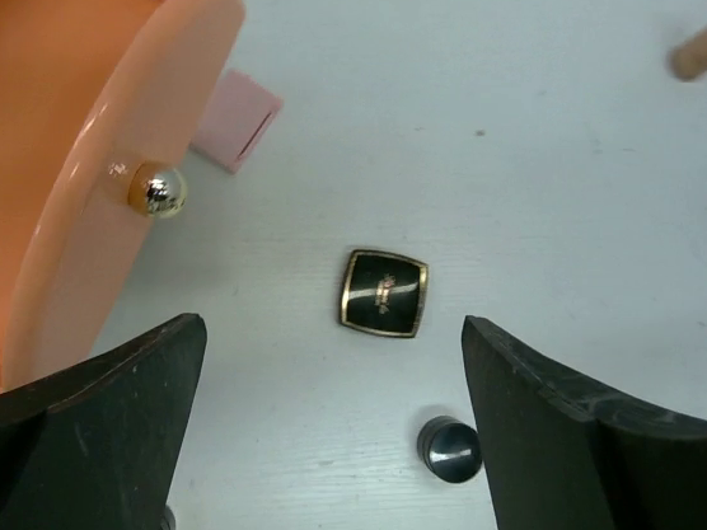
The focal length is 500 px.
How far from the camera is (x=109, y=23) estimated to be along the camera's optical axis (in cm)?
23.1

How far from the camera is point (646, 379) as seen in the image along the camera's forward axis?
0.445 m

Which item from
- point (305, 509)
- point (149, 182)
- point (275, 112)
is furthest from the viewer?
point (275, 112)

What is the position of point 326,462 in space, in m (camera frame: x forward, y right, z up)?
(0.396, -0.022, -0.158)

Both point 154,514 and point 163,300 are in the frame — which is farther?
point 163,300

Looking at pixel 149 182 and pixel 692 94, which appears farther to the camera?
pixel 692 94

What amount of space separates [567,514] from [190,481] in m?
0.366

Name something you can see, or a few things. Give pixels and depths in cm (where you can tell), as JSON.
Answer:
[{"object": "orange drawer", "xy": [66, 151]}, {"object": "black-gold compact", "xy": [384, 292], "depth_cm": 40.1}, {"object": "black round jar", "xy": [448, 450], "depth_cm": 37.6}]

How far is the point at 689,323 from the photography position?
0.459 m

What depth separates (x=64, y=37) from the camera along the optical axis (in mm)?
225

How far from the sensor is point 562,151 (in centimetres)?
46.2

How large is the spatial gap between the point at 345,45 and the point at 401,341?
265mm

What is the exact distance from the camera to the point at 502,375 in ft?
0.360

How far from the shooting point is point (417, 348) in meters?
0.419

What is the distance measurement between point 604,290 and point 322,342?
10.20 inches

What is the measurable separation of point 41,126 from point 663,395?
0.507 m

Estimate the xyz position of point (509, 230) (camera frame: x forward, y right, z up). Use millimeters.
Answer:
(444, 138, 30)

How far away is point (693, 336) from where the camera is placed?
45.7 cm
